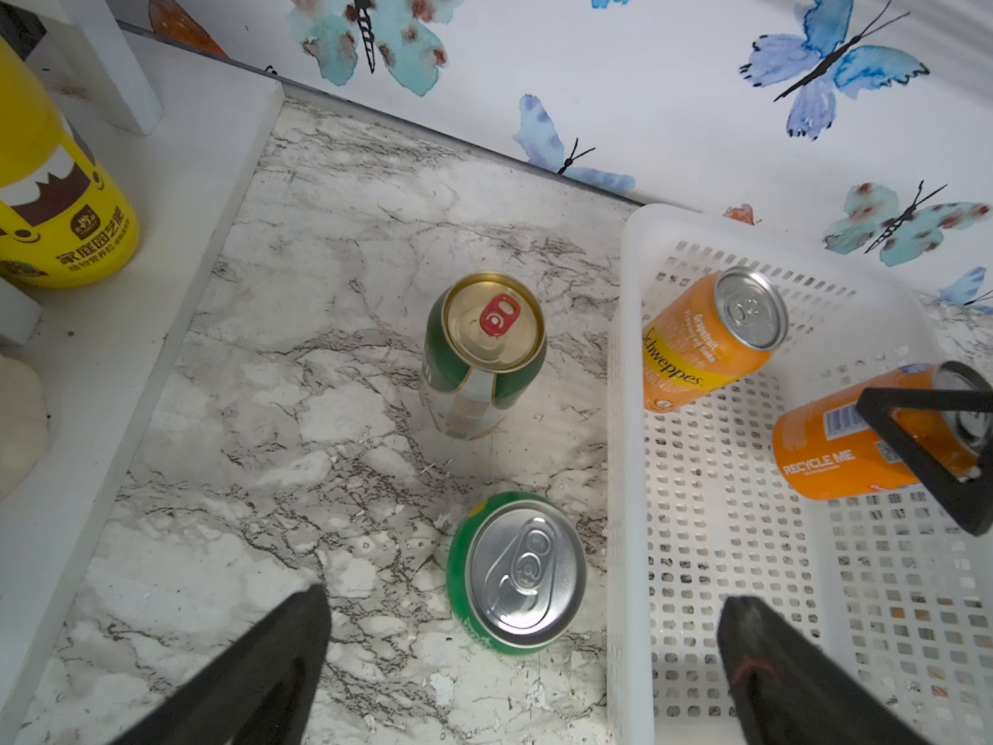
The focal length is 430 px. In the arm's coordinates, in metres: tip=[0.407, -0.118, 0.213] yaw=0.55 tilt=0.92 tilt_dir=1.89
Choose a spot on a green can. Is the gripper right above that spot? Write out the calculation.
Green can: at (514, 569)
Where the gripper would land: (461, 598)
Gap right in the picture ≈ 0.021 m
Gap up in the picture ≈ 0.009 m
Picture right, in the arm's axes = (cos(yaw), sin(yaw)) = (cos(0.55), sin(0.55)) = (0.853, 0.523)
Picture up, in the arm's axes = (-sin(yaw), cos(yaw)) = (-0.523, 0.853)
Move = gap right × picture right + gap up × picture up = 0.021 × (0.853, 0.523) + 0.009 × (-0.523, 0.853) = (0.013, 0.019) m
Goal = tip + move = (0.407, -0.118) + (0.013, 0.019) = (0.420, -0.099) m
Distance to move = √(0.013² + 0.019²) = 0.023 m
Lined up (within 0.02 m)? 0.023 ≥ 0.02, so no
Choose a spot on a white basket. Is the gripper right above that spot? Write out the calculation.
White basket: at (901, 593)
Where the gripper would land: (461, 598)
Gap right in the picture ≈ 0.317 m
Gap up in the picture ≈ -0.003 m
Picture right, in the arm's axes = (cos(yaw), sin(yaw)) = (cos(0.55), sin(0.55)) = (0.853, 0.523)
Picture up, in the arm's axes = (-sin(yaw), cos(yaw)) = (-0.523, 0.853)
Move = gap right × picture right + gap up × picture up = 0.317 × (0.853, 0.523) + (-0.003) × (-0.523, 0.853) = (0.272, 0.163) m
Goal = tip + move = (0.407, -0.118) + (0.272, 0.163) = (0.679, 0.045) m
Distance to move = √(0.272² + 0.163²) = 0.317 m
Lined up (within 0.02 m)? 0.317 ≥ 0.02, so no
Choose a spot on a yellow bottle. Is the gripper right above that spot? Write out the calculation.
Yellow bottle: at (23, 199)
Where the gripper would land: (461, 598)
Gap right in the picture ≈ -0.213 m
Gap up in the picture ≈ 0.160 m
Picture right, in the arm's axes = (cos(yaw), sin(yaw)) = (cos(0.55), sin(0.55)) = (0.853, 0.523)
Picture up, in the arm's axes = (-sin(yaw), cos(yaw)) = (-0.523, 0.853)
Move = gap right × picture right + gap up × picture up = -0.213 × (0.853, 0.523) + 0.160 × (-0.523, 0.853) = (-0.265, 0.025) m
Goal = tip + move = (0.407, -0.118) + (-0.265, 0.025) = (0.142, -0.093) m
Distance to move = √((-0.265)² + 0.025²) = 0.266 m
Lined up (within 0.02 m)? 0.266 ≥ 0.02, so no
